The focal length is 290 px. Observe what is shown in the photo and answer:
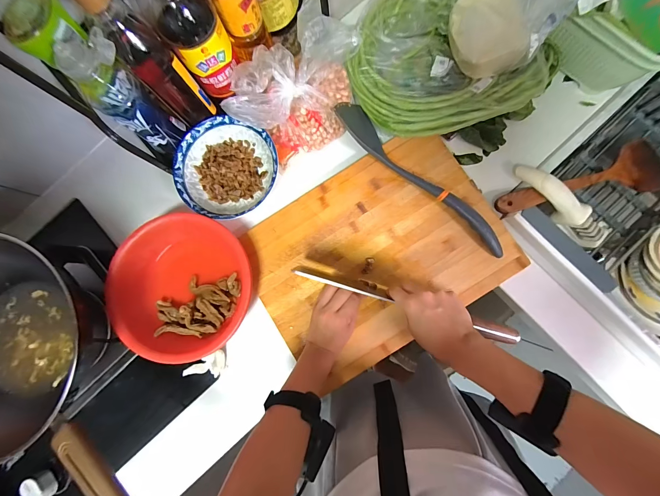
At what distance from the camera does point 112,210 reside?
0.58 meters

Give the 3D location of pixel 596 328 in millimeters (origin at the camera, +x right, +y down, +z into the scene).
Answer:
(433, 131, 475)

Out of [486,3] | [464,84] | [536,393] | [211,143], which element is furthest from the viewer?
[211,143]

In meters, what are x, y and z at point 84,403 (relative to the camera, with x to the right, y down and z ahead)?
(-0.438, 0.277, 0.522)

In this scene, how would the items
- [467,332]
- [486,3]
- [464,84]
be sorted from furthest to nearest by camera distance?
1. [464,84]
2. [486,3]
3. [467,332]

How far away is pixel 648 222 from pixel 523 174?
27.4 centimetres

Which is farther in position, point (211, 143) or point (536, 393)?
point (211, 143)

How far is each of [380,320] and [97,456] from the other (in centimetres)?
41.8

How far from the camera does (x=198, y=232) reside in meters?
0.51

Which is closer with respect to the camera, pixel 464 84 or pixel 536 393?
pixel 536 393

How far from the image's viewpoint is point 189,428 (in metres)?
0.56

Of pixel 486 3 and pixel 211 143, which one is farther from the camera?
pixel 211 143

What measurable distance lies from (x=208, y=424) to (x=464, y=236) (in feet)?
1.97

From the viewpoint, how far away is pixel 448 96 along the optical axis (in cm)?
46.3

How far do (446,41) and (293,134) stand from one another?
0.30 meters

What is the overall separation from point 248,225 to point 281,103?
22.0 centimetres

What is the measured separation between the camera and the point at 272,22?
0.51 metres

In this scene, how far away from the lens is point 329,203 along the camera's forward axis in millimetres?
515

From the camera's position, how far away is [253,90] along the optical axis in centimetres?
46.7

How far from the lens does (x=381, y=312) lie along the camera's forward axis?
1.607 feet

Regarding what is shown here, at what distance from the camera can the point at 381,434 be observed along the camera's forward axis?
38.7 cm

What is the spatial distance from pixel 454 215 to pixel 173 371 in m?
0.54

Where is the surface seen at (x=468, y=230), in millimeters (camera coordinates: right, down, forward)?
(232, -30, 492)
